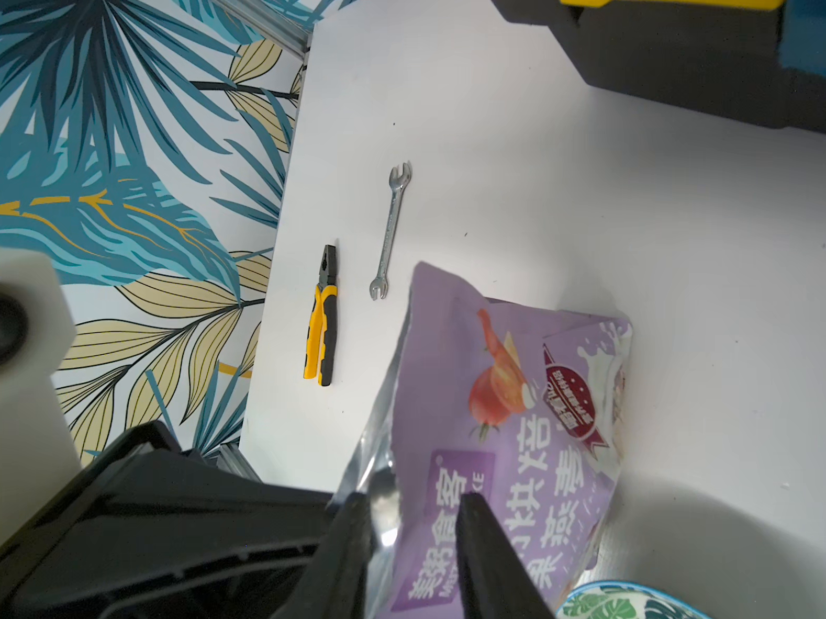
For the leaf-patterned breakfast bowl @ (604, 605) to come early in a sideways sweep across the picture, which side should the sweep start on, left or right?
right
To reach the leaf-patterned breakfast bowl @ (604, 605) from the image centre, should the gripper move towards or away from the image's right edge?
towards
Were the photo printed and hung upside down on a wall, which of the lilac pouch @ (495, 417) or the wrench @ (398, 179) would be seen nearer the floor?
the wrench
